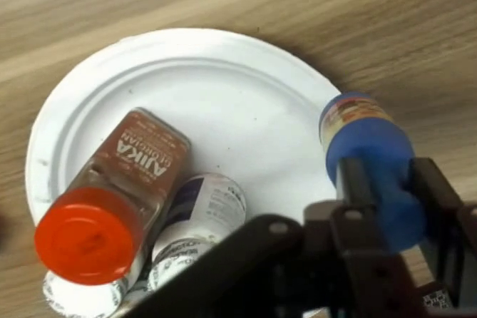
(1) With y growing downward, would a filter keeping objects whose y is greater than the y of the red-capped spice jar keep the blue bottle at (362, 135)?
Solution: no
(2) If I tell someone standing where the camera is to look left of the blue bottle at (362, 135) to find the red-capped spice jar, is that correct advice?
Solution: yes
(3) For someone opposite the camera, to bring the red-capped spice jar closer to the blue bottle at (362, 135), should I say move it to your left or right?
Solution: left
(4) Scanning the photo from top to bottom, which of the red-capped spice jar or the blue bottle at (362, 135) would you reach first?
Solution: the blue bottle
